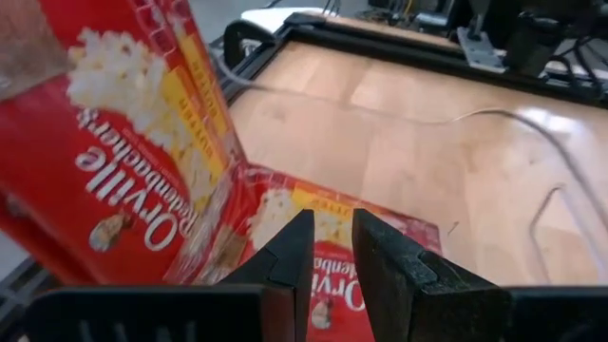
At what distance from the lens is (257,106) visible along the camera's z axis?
1.135 feet

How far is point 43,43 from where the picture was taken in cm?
9.4

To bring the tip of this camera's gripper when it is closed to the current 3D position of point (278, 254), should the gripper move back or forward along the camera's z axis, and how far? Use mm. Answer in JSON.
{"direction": "back", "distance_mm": 38}

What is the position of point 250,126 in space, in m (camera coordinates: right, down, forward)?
(-0.058, -0.049, 0.317)

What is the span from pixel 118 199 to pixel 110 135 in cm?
2.4

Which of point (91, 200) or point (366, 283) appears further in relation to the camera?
point (91, 200)

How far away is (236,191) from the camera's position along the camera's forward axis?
0.662ft

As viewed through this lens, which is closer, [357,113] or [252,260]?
[252,260]

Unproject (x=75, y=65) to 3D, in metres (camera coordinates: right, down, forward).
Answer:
(-0.078, -0.037, 0.103)

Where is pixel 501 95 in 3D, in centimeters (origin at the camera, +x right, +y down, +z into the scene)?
(27.8, -11.3, 43.7)

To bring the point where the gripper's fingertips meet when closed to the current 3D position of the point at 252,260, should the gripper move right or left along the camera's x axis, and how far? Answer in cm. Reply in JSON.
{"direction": "left", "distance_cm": 2.2}

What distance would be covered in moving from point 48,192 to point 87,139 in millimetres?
21

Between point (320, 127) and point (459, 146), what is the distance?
0.152 m

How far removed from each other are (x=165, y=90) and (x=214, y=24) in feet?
9.806

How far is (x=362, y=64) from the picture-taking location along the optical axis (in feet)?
1.514

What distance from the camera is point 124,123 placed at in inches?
4.76

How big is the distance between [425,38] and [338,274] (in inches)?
20.65

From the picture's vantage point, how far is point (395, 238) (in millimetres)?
80

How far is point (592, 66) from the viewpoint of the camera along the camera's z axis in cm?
49.1

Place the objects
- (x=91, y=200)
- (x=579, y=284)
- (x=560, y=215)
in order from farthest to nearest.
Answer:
1. (x=560, y=215)
2. (x=579, y=284)
3. (x=91, y=200)

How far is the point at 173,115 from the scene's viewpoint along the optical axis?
0.487 ft

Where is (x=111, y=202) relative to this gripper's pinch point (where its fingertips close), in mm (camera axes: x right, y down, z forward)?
(-83, -8, 5)

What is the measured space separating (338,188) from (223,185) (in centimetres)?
11.2

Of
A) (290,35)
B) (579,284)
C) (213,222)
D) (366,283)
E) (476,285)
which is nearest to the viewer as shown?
(476,285)

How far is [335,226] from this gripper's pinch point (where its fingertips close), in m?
0.099

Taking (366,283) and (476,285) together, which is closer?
(476,285)

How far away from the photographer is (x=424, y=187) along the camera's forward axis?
28.0 cm
